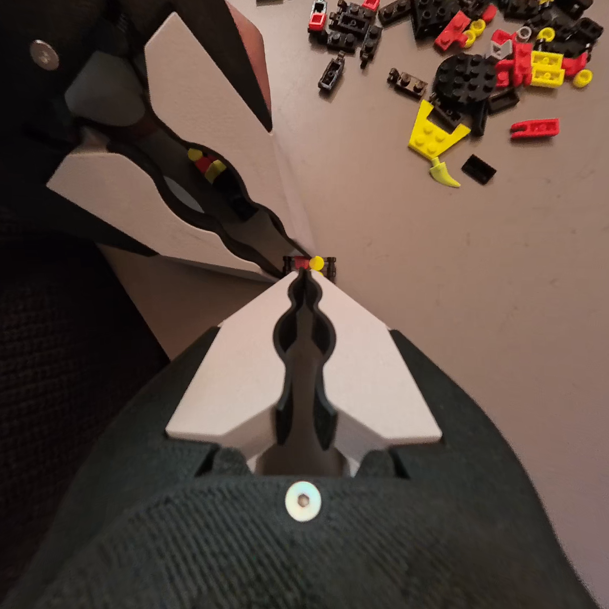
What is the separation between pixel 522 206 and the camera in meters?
0.160

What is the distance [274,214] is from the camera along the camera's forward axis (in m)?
0.126

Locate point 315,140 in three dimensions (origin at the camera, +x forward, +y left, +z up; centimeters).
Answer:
(16.6, -0.6, 9.4)

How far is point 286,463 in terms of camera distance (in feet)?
0.546

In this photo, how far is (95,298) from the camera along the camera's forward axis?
147 millimetres

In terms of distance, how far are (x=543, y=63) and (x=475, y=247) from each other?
104 millimetres

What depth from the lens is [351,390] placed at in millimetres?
75

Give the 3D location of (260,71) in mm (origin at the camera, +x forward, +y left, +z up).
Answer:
(123, 19, 100)

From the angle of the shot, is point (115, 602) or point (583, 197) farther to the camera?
point (583, 197)

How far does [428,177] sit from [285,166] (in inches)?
3.55

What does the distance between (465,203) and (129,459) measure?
18.4 centimetres

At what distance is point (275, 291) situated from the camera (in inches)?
4.46

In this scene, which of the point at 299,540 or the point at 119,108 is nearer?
the point at 299,540

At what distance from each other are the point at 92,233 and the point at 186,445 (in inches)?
3.49

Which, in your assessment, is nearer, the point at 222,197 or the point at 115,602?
the point at 115,602

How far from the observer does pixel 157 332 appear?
0.170 metres

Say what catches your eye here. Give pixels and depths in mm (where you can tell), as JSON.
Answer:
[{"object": "assembly", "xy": [309, 263]}, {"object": "yellow wedge plate", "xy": [431, 132], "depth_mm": 159}]

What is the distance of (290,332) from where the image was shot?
107mm
